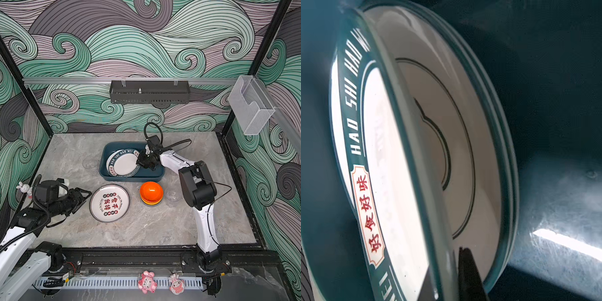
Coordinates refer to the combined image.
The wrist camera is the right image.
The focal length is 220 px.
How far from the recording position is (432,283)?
0.236ft

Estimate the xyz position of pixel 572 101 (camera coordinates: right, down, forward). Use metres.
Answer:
(0.057, -0.022, 0.105)

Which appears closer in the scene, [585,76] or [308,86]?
[585,76]

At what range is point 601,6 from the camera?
88 mm

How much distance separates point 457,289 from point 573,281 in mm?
88

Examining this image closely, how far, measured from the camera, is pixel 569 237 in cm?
12.4

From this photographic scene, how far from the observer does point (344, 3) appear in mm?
164

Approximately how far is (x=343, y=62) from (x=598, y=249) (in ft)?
0.576

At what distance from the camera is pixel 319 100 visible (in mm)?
224

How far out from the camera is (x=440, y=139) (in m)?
0.153

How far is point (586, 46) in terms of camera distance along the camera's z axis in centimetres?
9.5

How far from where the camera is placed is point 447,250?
0.070 meters

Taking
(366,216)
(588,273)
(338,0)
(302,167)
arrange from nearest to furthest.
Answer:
(588,273) < (338,0) < (366,216) < (302,167)

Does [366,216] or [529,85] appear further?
[366,216]

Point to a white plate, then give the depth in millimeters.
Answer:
(378,150), 168 millimeters

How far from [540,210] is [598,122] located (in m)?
0.055

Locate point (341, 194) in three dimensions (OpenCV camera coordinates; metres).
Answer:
(-0.118, 0.044, 0.246)
